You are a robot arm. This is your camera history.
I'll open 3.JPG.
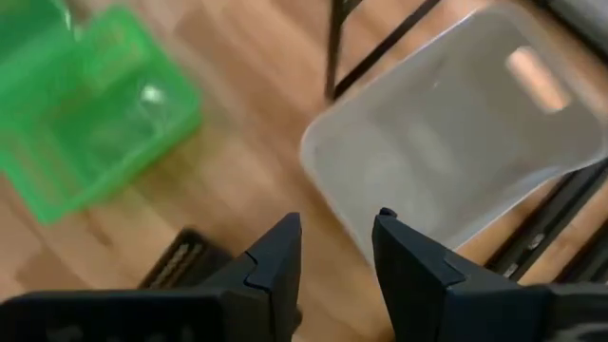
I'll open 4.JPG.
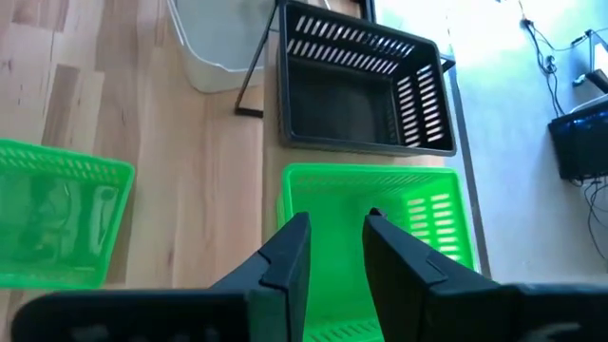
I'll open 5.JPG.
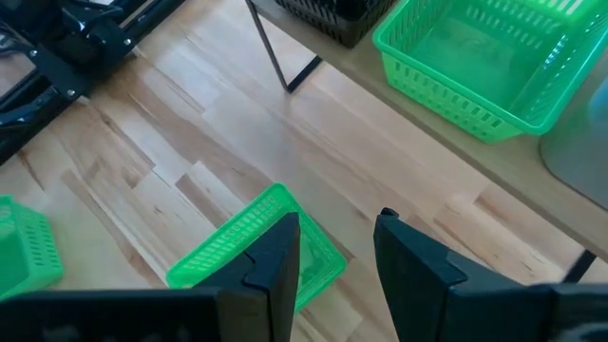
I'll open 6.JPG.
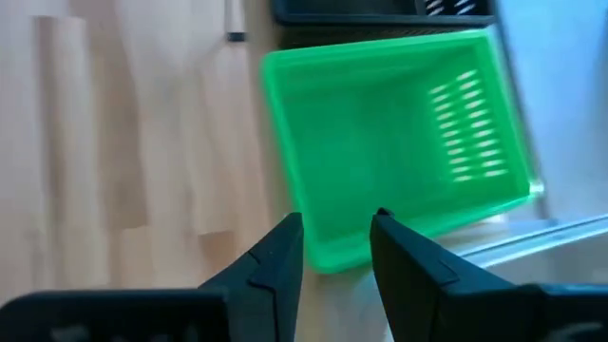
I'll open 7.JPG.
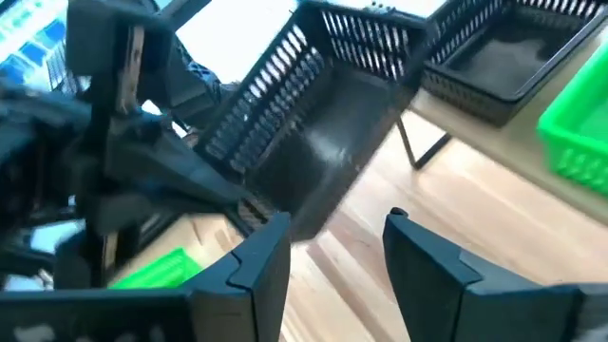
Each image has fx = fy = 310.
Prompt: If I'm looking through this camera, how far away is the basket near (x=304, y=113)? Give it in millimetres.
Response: 269

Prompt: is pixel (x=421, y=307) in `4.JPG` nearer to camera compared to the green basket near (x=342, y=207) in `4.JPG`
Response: yes

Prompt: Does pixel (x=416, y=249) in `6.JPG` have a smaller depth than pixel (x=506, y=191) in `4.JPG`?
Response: yes

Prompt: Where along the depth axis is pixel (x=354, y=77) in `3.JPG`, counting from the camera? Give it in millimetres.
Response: 309

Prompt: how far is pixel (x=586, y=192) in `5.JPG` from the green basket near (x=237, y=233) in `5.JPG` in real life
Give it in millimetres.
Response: 303

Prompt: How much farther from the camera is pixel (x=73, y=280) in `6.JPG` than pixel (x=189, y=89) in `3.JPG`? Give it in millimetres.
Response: 41

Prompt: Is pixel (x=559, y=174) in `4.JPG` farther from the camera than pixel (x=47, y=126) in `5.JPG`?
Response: yes

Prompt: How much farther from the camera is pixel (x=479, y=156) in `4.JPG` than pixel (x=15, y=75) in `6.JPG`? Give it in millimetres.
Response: 1644

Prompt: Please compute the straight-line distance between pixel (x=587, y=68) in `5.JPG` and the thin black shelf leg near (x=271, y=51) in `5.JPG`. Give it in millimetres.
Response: 290

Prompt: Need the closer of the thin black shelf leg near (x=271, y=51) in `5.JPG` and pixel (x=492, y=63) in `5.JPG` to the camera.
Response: pixel (x=492, y=63) in `5.JPG`

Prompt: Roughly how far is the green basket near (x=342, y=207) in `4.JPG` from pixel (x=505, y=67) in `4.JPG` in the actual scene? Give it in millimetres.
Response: 2669

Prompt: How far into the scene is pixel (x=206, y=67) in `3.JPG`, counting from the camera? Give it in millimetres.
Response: 304

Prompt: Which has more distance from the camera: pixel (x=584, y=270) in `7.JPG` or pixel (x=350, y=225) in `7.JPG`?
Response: pixel (x=350, y=225) in `7.JPG`

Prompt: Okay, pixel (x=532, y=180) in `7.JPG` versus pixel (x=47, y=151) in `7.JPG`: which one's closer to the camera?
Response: pixel (x=47, y=151) in `7.JPG`

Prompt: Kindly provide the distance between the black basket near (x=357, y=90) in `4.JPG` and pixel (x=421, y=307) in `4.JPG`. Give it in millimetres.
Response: 285

